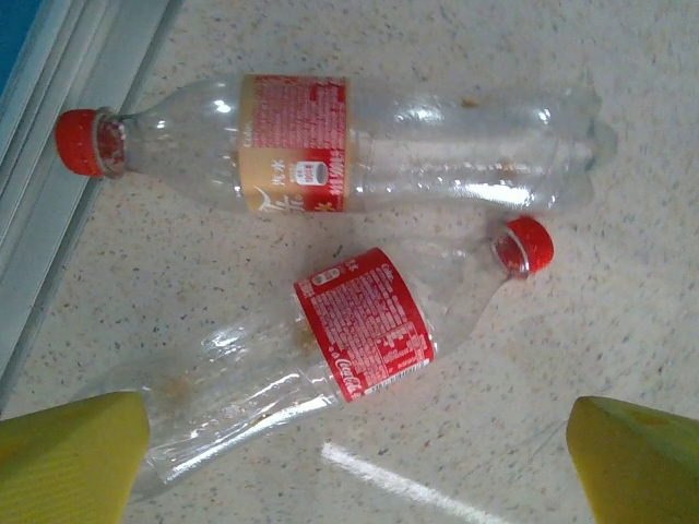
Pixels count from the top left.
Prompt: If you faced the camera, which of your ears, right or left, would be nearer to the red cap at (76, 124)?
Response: right

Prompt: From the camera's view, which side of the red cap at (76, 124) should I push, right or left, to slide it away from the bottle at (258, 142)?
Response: right

